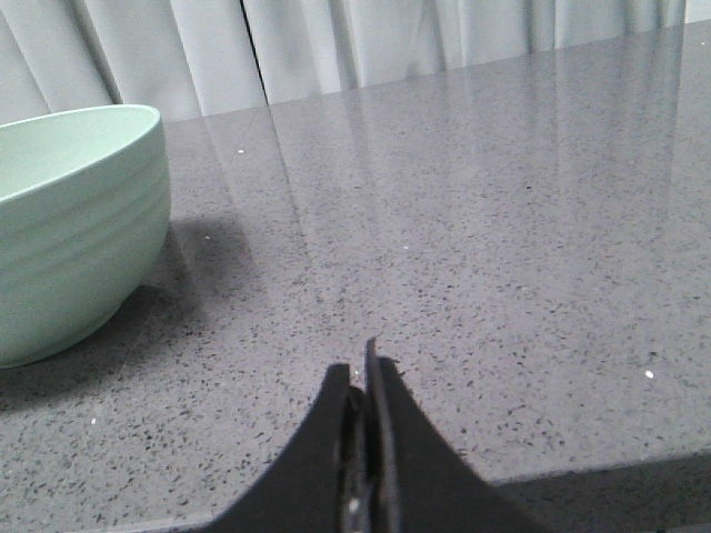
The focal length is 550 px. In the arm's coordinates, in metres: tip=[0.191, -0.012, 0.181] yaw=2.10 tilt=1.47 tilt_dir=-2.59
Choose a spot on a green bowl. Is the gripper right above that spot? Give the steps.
Green bowl: pixel (72, 222)
Going straight down, the gripper lands: below the image
Offset right in the image ≈ -0.121 m
Offset up in the image ≈ 0.123 m
Image right, in the arm's axes = (cos(yaw), sin(yaw)) = (cos(2.10), sin(2.10)) = (-0.505, 0.863)
Image up, in the arm's axes = (-sin(yaw), cos(yaw)) = (-0.863, -0.505)
Move = offset right × image right + offset up × image up = -0.121 × (-0.505, 0.863) + 0.123 × (-0.863, -0.505) = (-0.045, -0.167) m
Target = tip + move = (0.191, -0.012) + (-0.045, -0.167) = (0.146, -0.179) m
Length of the move = √((-0.045)² + (-0.167)²) = 0.173 m
Lined up (within 0.02 m)? 0.173 ≥ 0.02, so no
